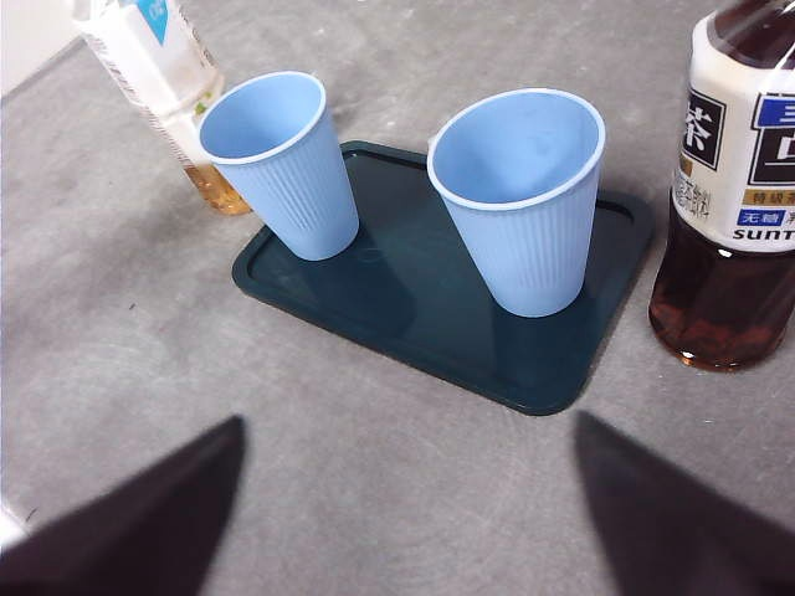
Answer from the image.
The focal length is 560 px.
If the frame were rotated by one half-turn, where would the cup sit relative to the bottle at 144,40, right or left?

left

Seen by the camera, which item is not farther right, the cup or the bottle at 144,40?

the bottle

